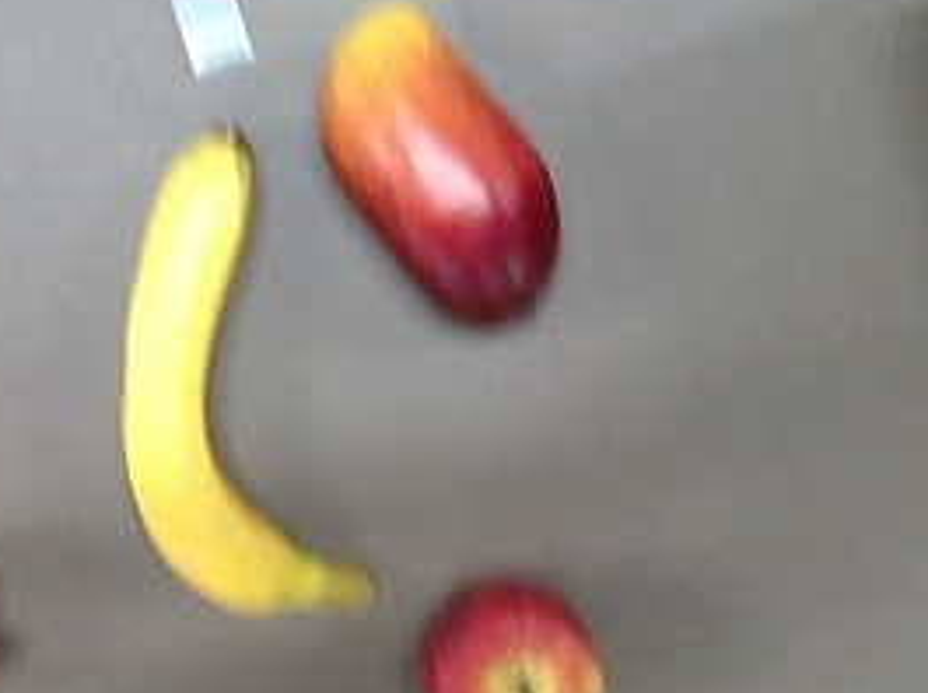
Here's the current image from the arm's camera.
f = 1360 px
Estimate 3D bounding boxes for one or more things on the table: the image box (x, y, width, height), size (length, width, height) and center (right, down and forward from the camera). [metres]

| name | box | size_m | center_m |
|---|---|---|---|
| yellow banana | [123, 126, 252, 490] | [0.186, 0.075, 0.035] | [-0.094, 0.018, 0.515] |

